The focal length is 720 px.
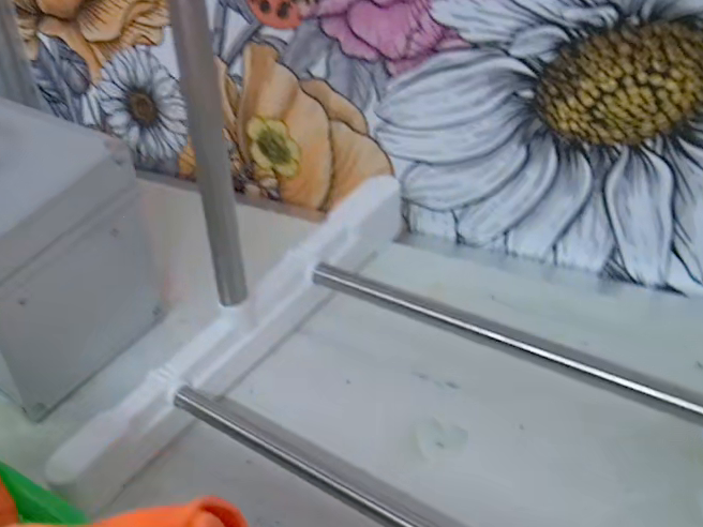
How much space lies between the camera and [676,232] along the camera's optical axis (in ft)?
2.093

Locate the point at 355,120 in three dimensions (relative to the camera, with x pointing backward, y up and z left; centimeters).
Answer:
(-70.3, 11.1, 0.7)

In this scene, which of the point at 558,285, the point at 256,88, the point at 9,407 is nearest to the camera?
the point at 9,407

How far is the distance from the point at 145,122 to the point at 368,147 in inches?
10.44

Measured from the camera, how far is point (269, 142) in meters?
0.759

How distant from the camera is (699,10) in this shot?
1.842 ft

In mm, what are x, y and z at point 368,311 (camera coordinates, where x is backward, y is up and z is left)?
(-631, -38, -9)

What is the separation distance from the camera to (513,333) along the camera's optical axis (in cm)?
59.0

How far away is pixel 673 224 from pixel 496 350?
14.4 centimetres

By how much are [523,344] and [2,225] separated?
1.237 ft

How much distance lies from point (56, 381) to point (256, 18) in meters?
0.345

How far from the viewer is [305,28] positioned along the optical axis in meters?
0.677

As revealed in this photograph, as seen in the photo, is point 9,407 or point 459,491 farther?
point 9,407

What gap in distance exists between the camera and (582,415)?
0.550 meters

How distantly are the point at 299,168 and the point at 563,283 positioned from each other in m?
0.252

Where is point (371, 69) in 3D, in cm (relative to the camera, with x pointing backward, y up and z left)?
(-67.1, 14.2, -0.5)

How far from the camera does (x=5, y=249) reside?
1.558 ft

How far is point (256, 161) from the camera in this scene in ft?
2.560

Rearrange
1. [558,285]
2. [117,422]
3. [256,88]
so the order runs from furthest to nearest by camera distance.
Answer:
[256,88], [558,285], [117,422]

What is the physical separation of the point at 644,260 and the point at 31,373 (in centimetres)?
46.9

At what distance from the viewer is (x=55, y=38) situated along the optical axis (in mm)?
818

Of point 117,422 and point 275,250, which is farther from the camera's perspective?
point 275,250
